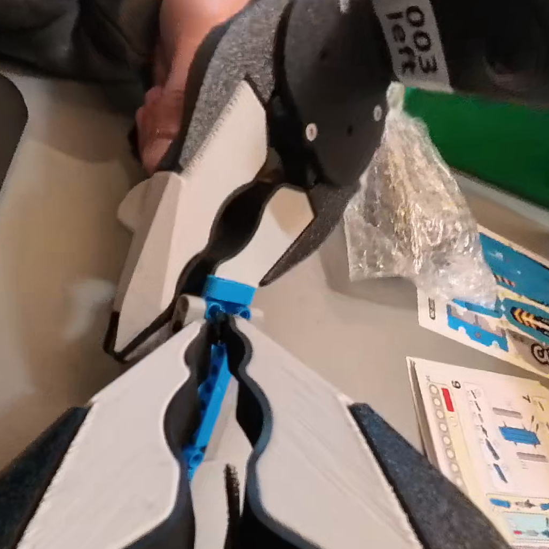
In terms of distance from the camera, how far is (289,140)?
0.188m

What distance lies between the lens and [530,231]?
45.0 centimetres

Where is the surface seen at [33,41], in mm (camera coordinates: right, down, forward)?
(-139, -126, 261)

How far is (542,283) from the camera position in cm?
41.1

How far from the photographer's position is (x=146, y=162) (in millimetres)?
210

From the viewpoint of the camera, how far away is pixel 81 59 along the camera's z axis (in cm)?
27.8

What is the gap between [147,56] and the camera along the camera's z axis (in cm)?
26.5

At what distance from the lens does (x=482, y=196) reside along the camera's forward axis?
44.0cm

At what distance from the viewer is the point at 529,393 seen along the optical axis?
0.317 meters

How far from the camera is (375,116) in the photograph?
0.692ft
